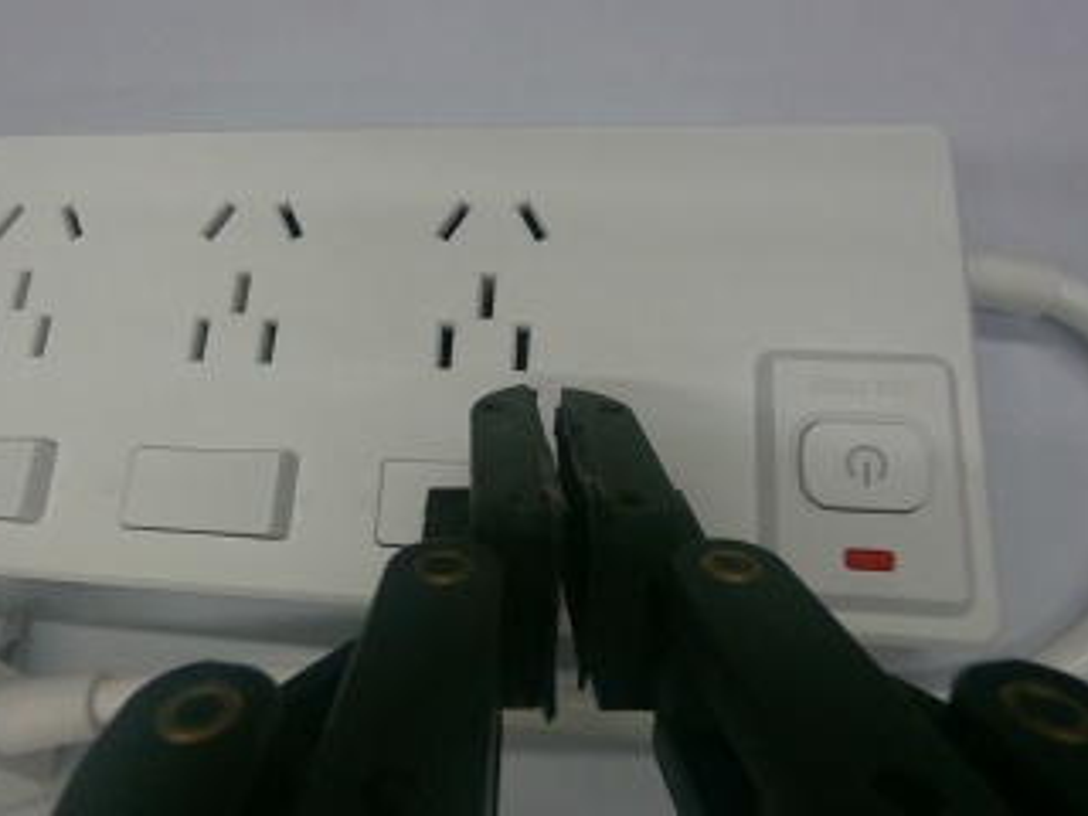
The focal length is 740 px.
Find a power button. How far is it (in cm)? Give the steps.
Location: (865, 457)
Edges: (800, 467), (926, 467)
Size in pixels = 926 - 800 = 126 px
Real size ≈ 1.8 cm
Distance = focal length · real size / size in pixels = 740 · 1.8 / 126 = 10.6 cm
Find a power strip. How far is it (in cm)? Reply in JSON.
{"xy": [151, 341], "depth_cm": 13.1}
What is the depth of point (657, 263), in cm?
12.3
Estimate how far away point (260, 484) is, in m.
0.120
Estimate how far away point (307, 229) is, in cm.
13.4
